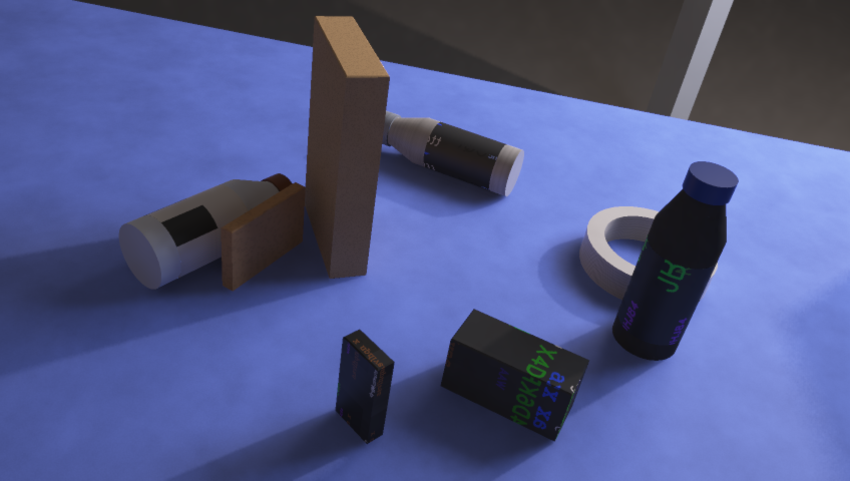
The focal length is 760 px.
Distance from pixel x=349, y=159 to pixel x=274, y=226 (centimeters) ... 8.4
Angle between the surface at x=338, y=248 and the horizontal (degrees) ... 90
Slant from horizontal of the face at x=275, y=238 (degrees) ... 90
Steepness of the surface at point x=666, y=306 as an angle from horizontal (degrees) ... 90
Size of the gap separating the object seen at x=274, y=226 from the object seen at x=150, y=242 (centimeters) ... 0.5
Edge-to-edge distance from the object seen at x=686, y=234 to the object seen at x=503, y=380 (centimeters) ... 7.4
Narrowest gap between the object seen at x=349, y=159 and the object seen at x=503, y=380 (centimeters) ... 9.9
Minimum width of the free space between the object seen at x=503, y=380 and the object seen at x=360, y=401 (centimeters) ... 5.4
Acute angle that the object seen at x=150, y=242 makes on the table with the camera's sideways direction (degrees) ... 50
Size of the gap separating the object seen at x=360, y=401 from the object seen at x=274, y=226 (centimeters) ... 12.5
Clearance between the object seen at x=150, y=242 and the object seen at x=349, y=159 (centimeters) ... 1.2
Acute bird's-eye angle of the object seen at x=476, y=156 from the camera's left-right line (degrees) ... 25
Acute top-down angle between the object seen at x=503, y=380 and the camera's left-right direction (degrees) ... 28
